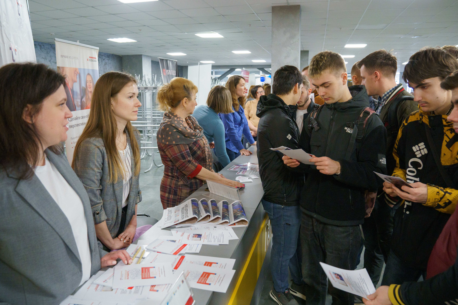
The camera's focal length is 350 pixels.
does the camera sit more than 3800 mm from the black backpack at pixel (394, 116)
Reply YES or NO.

NO

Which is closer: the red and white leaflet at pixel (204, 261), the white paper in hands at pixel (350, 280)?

the white paper in hands

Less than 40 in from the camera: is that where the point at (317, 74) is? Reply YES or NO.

NO

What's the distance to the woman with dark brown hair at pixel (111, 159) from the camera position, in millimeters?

roughly 1774 mm

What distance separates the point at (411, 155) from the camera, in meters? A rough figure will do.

roughly 1.66 m

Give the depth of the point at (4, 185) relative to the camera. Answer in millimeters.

roughly 1179 mm

